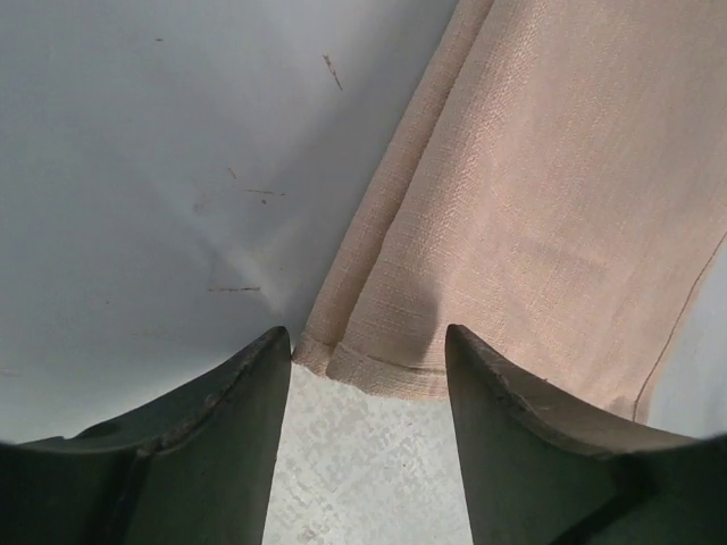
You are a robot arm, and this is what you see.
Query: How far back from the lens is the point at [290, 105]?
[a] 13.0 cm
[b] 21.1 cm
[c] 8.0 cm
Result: [a]
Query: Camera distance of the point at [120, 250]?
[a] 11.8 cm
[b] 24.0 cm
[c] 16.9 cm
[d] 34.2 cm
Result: [a]
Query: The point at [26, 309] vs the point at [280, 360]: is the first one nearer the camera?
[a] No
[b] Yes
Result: [b]
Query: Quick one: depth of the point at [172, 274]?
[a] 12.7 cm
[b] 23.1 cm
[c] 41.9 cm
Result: [a]
